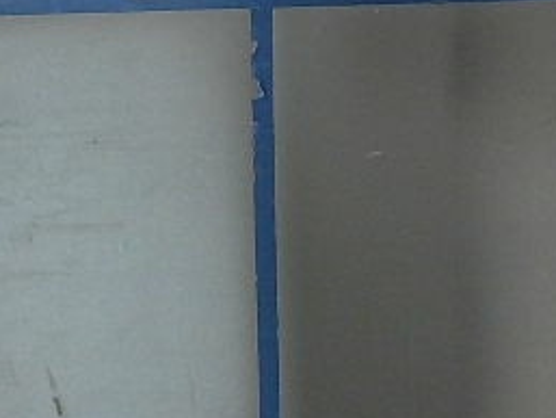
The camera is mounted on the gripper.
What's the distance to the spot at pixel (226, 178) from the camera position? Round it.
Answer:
47 centimeters.
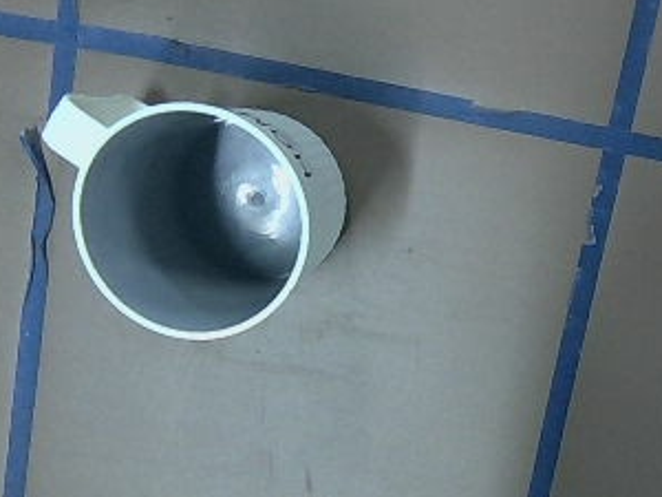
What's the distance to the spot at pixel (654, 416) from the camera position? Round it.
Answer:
44 centimeters.
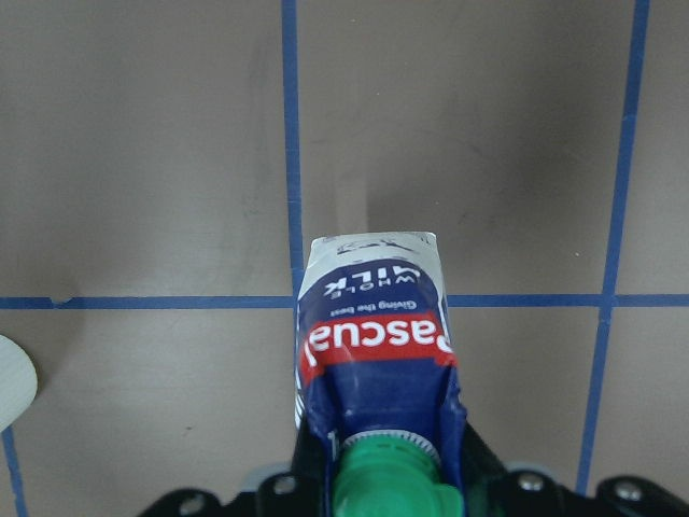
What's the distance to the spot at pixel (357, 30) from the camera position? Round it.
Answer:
33 centimeters.
